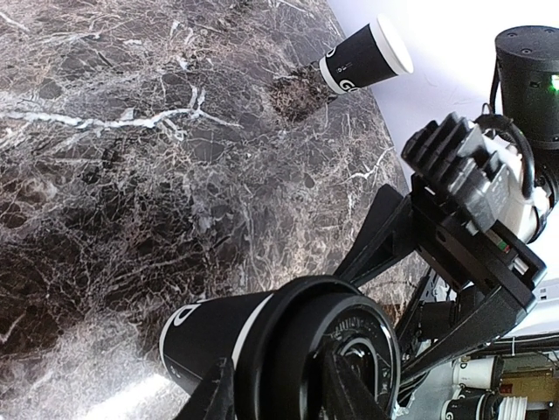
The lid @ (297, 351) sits 0.5 in from the gripper's fingertips.
